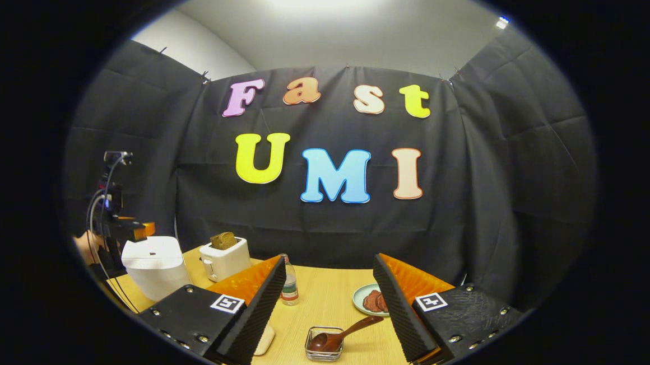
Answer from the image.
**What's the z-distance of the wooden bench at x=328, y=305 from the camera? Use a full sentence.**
Along the camera's viewing axis, the wooden bench at x=328, y=305 is 17.8 in out.

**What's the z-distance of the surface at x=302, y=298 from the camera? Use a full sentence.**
Along the camera's viewing axis, the surface at x=302, y=298 is 19.3 in out.

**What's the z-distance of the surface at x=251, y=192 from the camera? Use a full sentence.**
Along the camera's viewing axis, the surface at x=251, y=192 is 36.3 in out.

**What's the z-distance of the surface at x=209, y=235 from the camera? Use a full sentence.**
Along the camera's viewing axis, the surface at x=209, y=235 is 35.8 in out.

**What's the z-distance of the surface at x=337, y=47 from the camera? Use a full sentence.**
Along the camera's viewing axis, the surface at x=337, y=47 is 70.0 in out.

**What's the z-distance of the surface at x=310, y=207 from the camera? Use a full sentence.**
Along the camera's viewing axis, the surface at x=310, y=207 is 35.1 in out.

